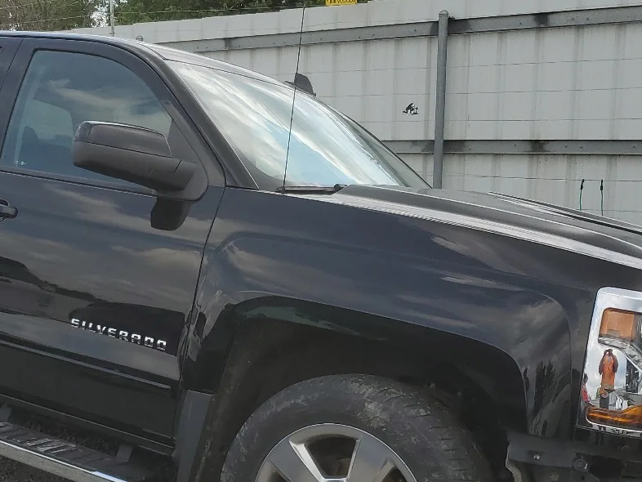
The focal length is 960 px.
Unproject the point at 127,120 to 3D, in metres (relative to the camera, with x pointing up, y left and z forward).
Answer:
(0.44, 0.71, 3.47)

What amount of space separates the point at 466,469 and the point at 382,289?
0.55 meters

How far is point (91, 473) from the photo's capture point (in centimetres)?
311

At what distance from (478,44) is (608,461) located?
7.43 meters

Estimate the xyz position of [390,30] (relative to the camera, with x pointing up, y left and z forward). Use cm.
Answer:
(212, -68, 1006)

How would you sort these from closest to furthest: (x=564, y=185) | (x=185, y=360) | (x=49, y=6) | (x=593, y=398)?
(x=593, y=398), (x=185, y=360), (x=564, y=185), (x=49, y=6)

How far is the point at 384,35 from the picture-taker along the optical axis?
33.2ft

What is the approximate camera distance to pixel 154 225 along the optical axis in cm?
318

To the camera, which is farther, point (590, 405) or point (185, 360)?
point (185, 360)

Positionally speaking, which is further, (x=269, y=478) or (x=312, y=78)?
(x=312, y=78)

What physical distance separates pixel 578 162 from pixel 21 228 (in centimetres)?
694

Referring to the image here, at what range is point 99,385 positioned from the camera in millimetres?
3217

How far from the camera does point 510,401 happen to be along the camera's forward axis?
2.66 metres

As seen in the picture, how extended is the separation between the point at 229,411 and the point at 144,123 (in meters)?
1.09

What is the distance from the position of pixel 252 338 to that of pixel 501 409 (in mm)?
813

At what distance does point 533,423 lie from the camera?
261 cm

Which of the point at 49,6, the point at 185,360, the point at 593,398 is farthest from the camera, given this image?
the point at 49,6

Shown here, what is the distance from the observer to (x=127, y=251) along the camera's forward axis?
3.19 metres

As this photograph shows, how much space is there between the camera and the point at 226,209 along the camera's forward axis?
3103mm

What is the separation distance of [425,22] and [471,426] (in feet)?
24.5

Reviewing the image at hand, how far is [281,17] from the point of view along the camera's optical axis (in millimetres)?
10791

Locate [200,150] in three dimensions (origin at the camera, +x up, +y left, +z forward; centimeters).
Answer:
(31, 41, 325)

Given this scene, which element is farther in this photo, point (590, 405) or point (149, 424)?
point (149, 424)
